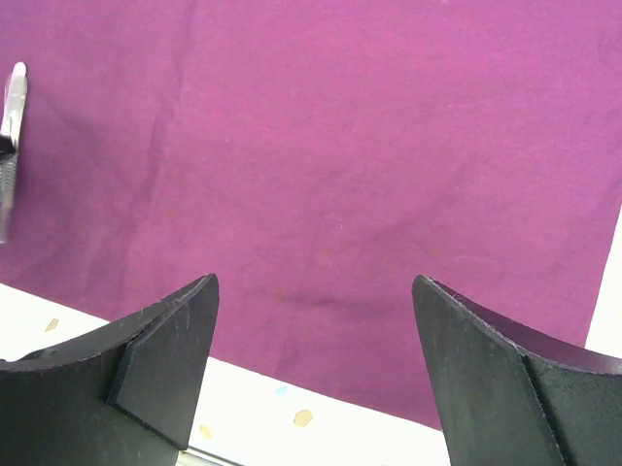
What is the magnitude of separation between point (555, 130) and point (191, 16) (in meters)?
0.263

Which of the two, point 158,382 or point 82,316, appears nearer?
point 158,382

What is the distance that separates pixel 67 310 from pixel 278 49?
0.839 ft

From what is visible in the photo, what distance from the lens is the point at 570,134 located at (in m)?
0.235

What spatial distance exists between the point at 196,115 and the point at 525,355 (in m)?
0.268

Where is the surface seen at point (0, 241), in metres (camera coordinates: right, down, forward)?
(-0.259, 0.002, 0.307)

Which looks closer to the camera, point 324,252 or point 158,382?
point 158,382

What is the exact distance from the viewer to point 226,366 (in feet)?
0.903

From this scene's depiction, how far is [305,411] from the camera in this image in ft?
0.871

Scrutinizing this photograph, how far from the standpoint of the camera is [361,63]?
0.257 meters

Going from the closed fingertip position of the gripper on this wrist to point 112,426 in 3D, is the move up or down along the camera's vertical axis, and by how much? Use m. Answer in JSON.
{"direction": "down", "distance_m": 0.018}

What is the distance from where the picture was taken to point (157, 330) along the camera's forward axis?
9.2 cm

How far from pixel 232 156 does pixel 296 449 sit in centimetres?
21.2

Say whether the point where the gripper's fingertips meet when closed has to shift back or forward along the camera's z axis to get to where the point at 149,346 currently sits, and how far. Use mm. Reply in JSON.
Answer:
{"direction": "back", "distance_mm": 62}

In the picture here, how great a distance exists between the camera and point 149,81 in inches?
11.23

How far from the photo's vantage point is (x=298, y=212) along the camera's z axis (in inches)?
10.43

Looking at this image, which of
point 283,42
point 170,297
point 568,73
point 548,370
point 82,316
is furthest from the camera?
point 82,316

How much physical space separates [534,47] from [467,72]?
4.2 cm

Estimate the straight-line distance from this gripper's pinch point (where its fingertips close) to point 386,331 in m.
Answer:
0.123

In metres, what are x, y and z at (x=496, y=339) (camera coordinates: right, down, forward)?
(0.039, 0.022, 0.084)

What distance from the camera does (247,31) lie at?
271 millimetres

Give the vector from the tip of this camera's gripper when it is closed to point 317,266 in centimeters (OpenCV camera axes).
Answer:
(0.0, 0.1, 11.3)

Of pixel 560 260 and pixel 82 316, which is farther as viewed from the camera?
pixel 82 316

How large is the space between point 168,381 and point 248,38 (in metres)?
0.250

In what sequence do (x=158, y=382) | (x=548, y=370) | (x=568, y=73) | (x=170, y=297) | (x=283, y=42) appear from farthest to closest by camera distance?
(x=283, y=42), (x=568, y=73), (x=170, y=297), (x=158, y=382), (x=548, y=370)

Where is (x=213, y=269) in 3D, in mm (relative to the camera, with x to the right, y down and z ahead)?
(-76, 22, 276)

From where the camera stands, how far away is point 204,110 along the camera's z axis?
277mm
